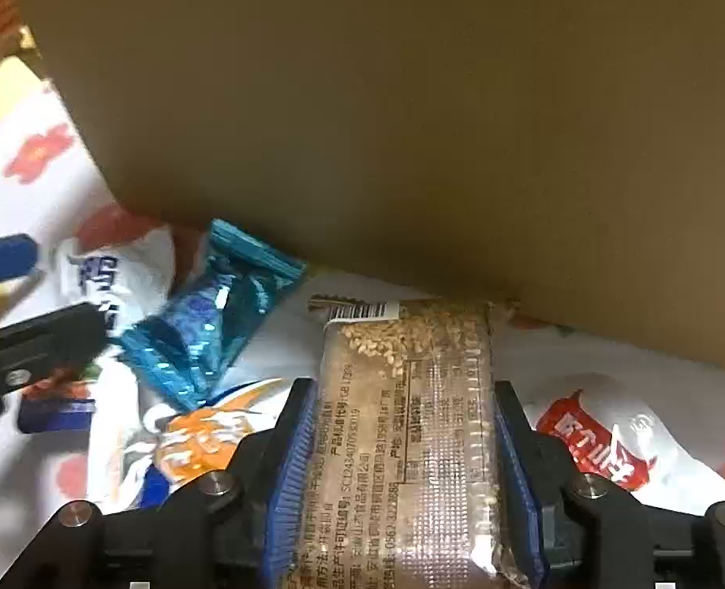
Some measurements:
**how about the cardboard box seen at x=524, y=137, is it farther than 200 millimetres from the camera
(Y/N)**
N

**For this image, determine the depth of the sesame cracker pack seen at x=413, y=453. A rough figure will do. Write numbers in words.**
ninety-eight millimetres

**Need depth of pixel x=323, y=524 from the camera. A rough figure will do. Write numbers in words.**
ninety millimetres

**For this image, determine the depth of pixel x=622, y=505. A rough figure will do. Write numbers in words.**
sixty-seven millimetres

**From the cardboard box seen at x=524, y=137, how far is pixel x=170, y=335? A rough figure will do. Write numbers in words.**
one hundred seventeen millimetres

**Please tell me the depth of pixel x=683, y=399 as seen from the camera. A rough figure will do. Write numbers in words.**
one hundred thirty-two millimetres

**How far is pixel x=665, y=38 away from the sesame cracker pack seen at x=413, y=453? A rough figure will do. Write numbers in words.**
ninety-four millimetres

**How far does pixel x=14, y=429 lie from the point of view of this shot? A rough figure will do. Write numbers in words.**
one hundred forty-seven millimetres

